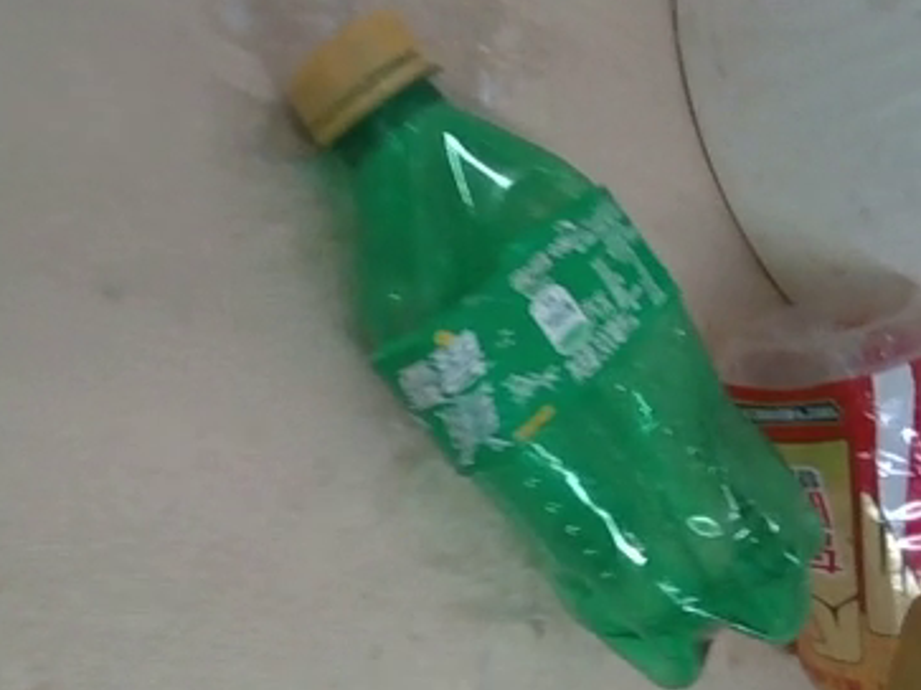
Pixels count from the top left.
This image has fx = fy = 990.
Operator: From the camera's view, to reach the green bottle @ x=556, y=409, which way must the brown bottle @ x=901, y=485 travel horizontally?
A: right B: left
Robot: B
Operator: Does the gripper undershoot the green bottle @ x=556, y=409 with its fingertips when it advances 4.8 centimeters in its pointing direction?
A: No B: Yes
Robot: B
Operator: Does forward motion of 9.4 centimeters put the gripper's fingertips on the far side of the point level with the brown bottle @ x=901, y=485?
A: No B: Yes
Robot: A
